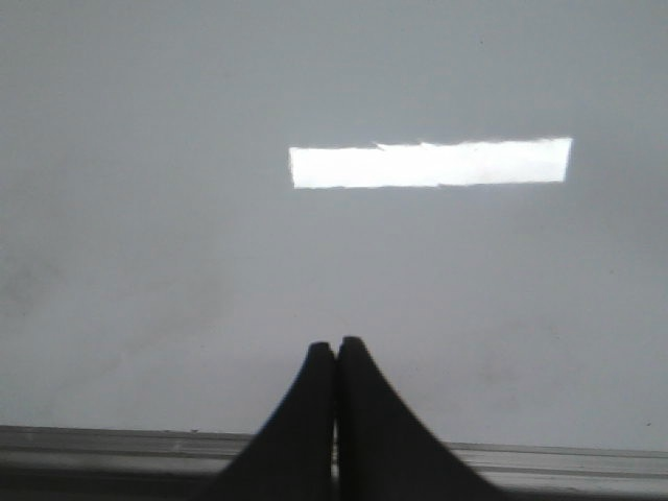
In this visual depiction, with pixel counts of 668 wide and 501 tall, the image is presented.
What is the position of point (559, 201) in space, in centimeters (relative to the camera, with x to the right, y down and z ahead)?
(11.7, -2.0, 27.0)

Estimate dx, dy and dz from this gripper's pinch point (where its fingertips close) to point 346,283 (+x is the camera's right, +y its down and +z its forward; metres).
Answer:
(0.003, -0.009, 0.149)

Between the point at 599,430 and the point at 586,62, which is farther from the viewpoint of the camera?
the point at 586,62

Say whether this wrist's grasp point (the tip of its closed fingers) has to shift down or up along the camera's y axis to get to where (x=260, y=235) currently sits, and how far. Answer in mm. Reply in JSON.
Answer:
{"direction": "up", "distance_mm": 34}

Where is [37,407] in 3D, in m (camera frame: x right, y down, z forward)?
(-0.150, 0.084, 0.257)

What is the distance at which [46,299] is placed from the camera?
10.84 inches

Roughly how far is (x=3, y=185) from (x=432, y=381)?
0.870 ft

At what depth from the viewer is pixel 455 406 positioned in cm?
24.3

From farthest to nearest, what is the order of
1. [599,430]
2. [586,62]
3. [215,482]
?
[586,62] > [599,430] > [215,482]

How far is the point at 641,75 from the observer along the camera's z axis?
289 mm

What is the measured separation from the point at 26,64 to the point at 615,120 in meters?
0.35

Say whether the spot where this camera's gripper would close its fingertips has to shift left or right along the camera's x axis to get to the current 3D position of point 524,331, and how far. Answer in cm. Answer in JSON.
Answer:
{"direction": "right", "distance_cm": 9.0}

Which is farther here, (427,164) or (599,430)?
(427,164)

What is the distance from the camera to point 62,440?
0.25 metres

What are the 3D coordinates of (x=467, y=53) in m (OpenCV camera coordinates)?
(0.076, -0.110, 0.303)

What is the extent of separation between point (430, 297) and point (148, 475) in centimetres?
15.8

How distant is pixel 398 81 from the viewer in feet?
0.99

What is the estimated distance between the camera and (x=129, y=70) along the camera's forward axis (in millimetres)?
318

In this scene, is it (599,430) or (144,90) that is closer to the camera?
(599,430)

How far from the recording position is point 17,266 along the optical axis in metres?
0.28

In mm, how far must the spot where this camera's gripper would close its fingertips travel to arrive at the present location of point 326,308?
146

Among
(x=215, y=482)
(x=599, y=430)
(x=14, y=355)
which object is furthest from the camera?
(x=14, y=355)

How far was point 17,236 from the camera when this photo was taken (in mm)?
289

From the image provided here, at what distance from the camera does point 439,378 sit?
247mm

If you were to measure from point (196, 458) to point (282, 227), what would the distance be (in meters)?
0.12

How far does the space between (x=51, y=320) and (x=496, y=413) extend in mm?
230

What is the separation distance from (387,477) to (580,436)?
207 millimetres
